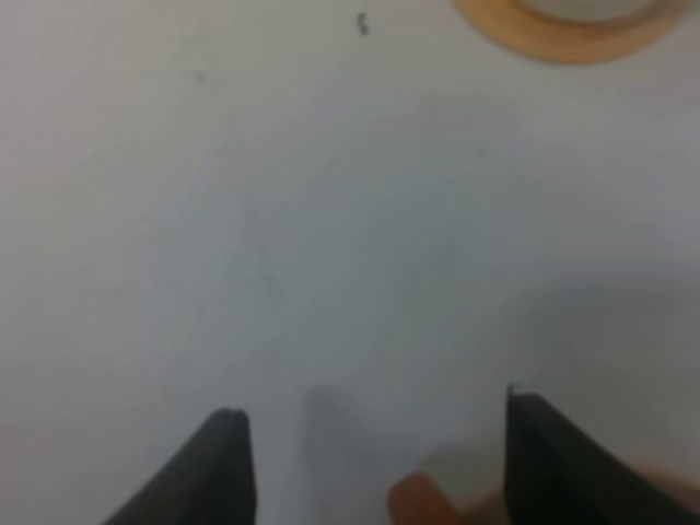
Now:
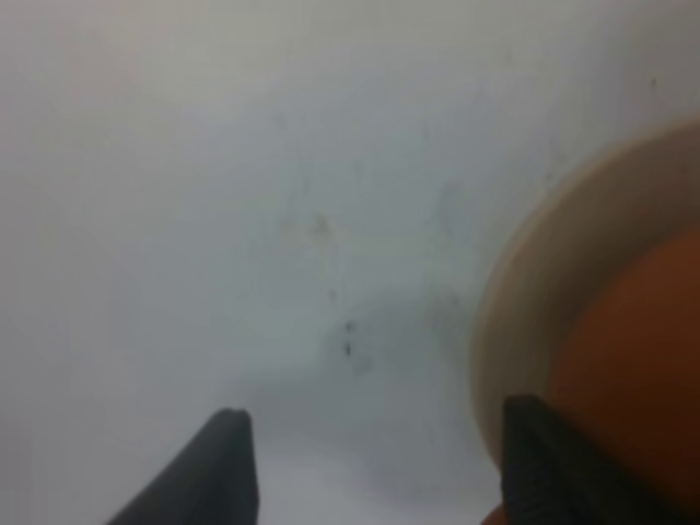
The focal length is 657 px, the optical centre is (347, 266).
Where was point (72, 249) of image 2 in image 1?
out of view
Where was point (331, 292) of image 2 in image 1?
out of view
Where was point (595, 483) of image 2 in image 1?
on the gripper
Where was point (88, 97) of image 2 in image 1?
out of view
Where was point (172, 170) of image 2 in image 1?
out of view
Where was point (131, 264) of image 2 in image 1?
out of view
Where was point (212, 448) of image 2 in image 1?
on the gripper
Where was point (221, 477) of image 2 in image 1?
on the gripper
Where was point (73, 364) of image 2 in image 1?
out of view
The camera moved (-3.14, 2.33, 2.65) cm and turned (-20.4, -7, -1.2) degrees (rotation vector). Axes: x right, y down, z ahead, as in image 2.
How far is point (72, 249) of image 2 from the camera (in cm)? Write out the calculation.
In image 1: out of view, so can't triangulate
Depth ≈ 14.8 cm
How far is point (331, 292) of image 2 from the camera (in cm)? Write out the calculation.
In image 1: out of view, so can't triangulate
Depth ≈ 14.6 cm
